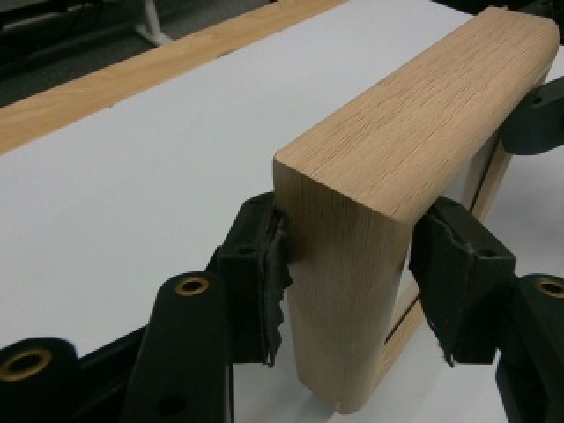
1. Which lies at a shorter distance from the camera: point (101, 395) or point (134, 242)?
Point (101, 395).
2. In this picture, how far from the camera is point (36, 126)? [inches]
13.6 inches.
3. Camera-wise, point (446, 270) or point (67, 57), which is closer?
Point (446, 270).
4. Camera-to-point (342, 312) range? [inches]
3.8 inches.
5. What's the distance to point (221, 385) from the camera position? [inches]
2.0 inches.
